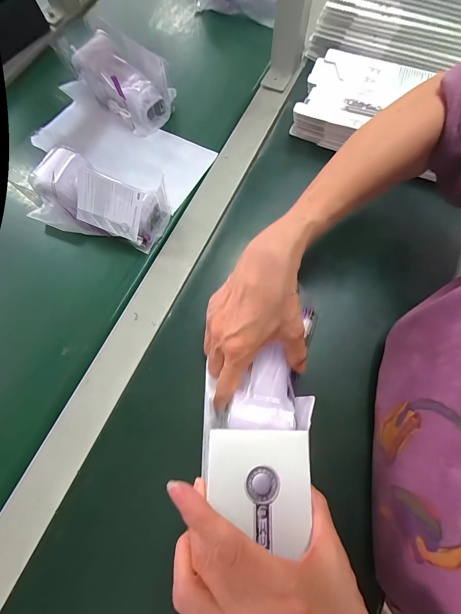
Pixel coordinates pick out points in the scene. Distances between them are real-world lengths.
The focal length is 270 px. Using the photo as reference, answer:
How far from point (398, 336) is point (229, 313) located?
0.17m

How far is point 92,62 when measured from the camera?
40.9 centimetres

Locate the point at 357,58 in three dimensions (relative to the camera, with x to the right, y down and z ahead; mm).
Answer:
(185, -362, 398)

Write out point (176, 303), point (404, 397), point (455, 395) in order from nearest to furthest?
point (455, 395) → point (404, 397) → point (176, 303)

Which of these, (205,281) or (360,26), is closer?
(205,281)

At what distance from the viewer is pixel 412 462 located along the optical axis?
213 mm

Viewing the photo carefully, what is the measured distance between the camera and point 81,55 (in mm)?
403

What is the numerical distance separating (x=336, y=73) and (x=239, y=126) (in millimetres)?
149

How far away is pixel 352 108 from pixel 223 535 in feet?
1.55

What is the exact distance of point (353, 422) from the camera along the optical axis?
0.31 meters

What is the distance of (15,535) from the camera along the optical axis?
258mm

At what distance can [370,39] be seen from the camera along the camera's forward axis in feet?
1.27

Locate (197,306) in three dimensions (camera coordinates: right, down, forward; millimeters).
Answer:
(-42, -1, 340)

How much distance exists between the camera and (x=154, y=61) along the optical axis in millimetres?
397

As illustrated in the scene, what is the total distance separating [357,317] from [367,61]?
0.37 m

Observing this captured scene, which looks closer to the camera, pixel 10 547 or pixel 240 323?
pixel 240 323

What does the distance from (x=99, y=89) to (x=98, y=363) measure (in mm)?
421

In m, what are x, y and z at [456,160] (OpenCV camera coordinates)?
(0.192, -0.125, 0.233)

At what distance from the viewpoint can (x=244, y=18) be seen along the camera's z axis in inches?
20.00

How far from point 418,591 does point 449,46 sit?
1.999 feet

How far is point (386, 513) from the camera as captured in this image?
23.1 cm

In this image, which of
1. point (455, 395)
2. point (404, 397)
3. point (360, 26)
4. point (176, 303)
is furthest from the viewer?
point (360, 26)

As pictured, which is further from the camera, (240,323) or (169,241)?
(169,241)
